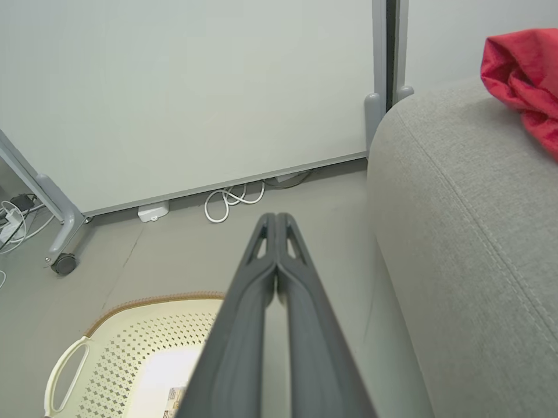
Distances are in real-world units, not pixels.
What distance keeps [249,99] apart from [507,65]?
52.8 cm

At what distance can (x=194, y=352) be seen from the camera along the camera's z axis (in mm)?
533

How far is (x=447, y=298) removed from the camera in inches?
9.63

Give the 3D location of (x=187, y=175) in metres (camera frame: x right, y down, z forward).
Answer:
(-0.268, -0.099, 0.826)

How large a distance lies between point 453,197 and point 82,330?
797mm

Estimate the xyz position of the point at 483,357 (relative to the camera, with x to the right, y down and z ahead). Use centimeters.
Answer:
(14.7, 10.7, 19.9)

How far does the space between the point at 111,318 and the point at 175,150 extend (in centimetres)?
45.5

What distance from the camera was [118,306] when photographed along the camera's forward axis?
47.5cm

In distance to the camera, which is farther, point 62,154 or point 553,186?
point 62,154

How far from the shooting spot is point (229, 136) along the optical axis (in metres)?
0.750

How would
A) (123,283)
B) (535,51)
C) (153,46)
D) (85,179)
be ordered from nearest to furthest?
(535,51) → (153,46) → (123,283) → (85,179)

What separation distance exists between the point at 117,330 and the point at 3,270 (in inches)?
30.06

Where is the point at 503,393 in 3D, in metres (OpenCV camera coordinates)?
(0.147, 0.121, 0.178)

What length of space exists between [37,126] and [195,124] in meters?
0.411

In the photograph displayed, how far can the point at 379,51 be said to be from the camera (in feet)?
2.063

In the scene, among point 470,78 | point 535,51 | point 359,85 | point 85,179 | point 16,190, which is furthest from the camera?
point 16,190

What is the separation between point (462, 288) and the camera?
22.8 cm

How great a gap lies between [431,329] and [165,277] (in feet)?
2.072

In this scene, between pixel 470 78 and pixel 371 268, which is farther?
pixel 371 268

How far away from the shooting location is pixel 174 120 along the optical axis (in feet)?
2.342

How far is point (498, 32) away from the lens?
598 millimetres

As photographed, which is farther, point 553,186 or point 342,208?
point 342,208

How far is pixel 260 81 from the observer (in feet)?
2.169
